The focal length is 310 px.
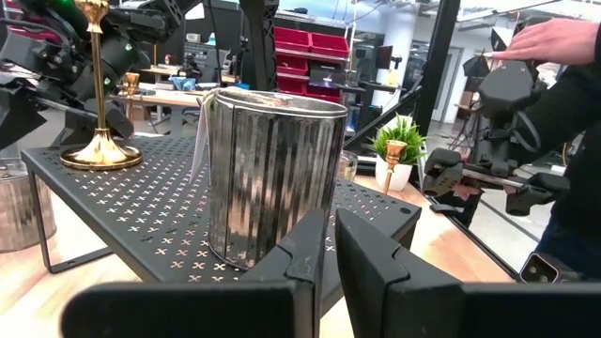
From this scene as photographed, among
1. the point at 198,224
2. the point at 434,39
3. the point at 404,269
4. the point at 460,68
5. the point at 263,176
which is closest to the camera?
the point at 404,269

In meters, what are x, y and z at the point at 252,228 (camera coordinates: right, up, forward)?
(-0.026, -0.029, 0.157)

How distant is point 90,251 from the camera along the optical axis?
1.214 feet

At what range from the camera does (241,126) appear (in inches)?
5.59

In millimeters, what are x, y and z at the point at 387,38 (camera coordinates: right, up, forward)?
(1176, 1870, 4221)

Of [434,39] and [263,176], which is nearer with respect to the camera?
[263,176]

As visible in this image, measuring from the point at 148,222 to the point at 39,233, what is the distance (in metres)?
0.203

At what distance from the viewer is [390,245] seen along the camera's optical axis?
0.075m

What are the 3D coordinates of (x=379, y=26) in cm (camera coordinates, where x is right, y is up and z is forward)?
(106.9, 202.3, 421.0)

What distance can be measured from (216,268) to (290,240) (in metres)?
0.105

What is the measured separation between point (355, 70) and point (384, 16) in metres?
0.812

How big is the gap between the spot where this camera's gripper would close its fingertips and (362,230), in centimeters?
2.6

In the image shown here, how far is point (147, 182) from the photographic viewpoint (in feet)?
0.850

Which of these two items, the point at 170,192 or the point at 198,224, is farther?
the point at 170,192

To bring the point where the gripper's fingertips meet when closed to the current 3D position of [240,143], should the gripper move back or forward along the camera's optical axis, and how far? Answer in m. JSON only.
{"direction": "forward", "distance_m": 0.034}

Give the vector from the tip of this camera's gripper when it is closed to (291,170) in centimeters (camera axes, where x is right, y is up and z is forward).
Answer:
(-1.6, 2.0, 3.7)

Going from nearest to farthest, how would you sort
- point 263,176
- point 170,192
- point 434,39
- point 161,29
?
point 263,176 < point 170,192 < point 161,29 < point 434,39

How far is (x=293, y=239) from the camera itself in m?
0.079

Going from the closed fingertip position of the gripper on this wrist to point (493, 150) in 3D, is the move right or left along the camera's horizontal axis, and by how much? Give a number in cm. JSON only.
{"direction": "right", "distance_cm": 27.5}

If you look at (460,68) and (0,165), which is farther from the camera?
(460,68)

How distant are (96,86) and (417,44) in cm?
458.1

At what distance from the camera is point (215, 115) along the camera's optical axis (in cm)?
15.0

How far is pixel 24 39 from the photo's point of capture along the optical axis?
33.3 centimetres

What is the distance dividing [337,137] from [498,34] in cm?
497.9

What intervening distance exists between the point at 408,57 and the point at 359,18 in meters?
0.886

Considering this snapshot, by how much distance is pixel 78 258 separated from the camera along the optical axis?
35.4 centimetres

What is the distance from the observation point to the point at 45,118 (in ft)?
1.341
